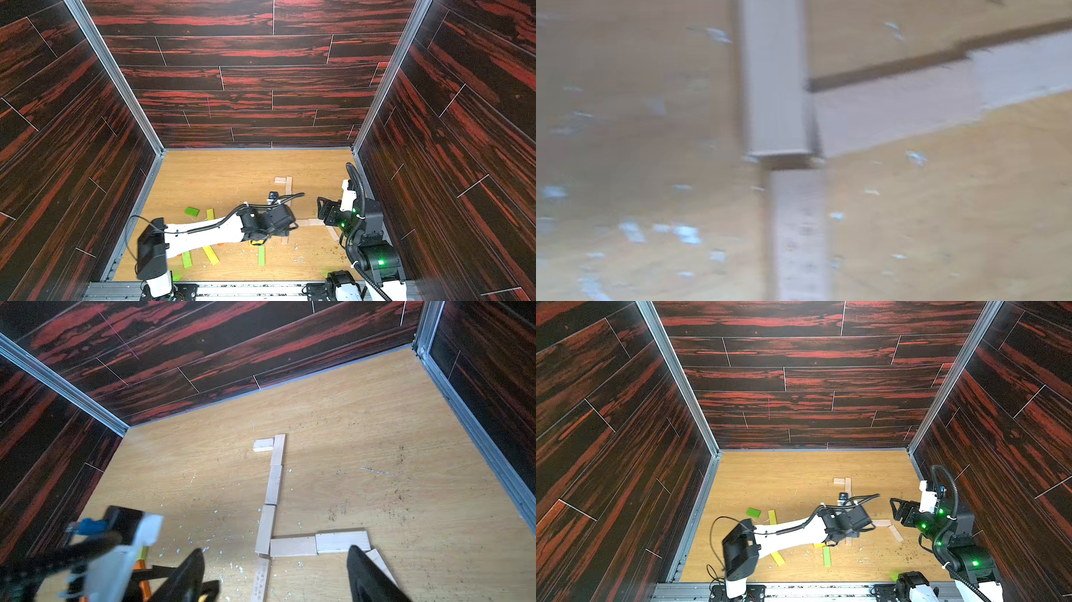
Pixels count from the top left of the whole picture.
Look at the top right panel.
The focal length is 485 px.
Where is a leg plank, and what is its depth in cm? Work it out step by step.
Position in the image: (800, 267)
Endpoints: (770, 261), (829, 257)
Apparent size = √((829 - 770)² + (261 - 257)²) = 59 px
True size ≈ 2.7 cm
Depth = focal length · true size / apparent size = 485 · 2.7 / 59 = 22.2 cm
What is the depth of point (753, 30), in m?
0.22
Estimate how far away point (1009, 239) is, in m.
0.25
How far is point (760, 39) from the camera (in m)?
0.23
